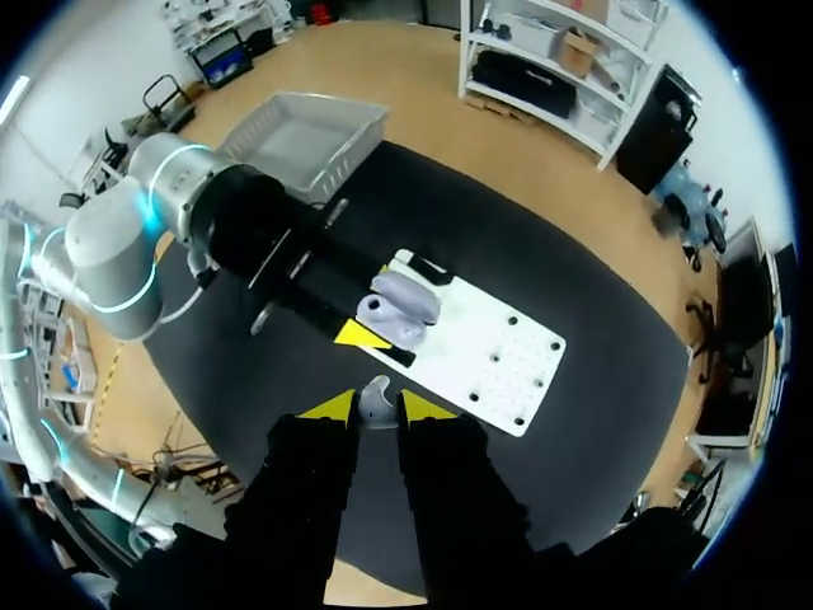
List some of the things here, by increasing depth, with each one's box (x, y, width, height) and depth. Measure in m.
1. white perforated board: [362, 250, 205, 187], 0.350 m
2. gray plastic bin: [218, 92, 171, 114], 0.514 m
3. white metal shelf: [465, 80, 142, 75], 1.227 m

